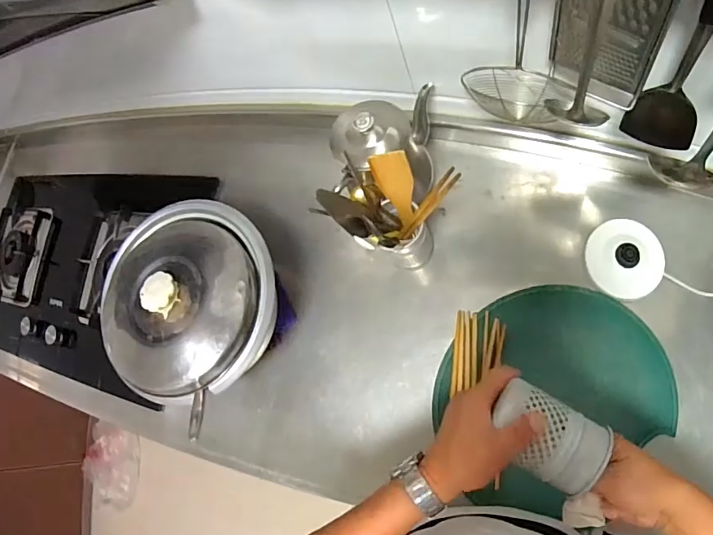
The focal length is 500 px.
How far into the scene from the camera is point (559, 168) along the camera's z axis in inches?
38.15

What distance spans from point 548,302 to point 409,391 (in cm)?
23.8

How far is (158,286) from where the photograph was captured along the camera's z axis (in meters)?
0.61

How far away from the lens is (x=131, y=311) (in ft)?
2.10

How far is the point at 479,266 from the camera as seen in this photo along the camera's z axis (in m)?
1.15

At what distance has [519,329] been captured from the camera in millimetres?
676

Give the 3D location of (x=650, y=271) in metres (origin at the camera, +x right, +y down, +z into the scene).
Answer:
(0.423, -0.008, 0.640)

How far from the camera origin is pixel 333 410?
2.377 ft

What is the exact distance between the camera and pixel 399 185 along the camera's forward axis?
627mm

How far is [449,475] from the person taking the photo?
0.39 m

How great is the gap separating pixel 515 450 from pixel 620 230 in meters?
0.43

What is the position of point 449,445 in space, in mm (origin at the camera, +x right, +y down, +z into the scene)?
(78, 152, 403)

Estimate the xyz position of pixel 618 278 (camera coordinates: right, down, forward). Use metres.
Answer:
(0.372, 0.007, 0.648)

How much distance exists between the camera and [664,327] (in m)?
0.63

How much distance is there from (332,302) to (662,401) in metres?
0.52

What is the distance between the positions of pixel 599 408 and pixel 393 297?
0.35 metres

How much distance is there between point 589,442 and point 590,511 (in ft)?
0.22
